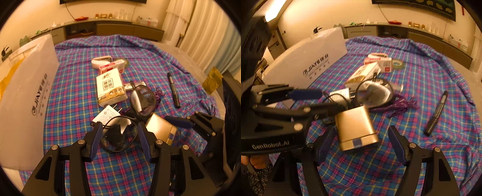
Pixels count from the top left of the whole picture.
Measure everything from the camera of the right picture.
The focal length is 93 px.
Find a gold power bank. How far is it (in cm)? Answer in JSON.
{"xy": [355, 128], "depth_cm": 10.2}
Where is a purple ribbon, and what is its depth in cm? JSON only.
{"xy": [399, 105], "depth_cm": 15.4}
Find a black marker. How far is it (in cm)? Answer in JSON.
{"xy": [437, 112], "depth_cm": 13.2}
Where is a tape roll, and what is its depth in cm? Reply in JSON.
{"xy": [398, 64], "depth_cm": 23.6}
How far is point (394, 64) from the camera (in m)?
0.237
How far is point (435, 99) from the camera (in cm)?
15.6
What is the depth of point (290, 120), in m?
0.063
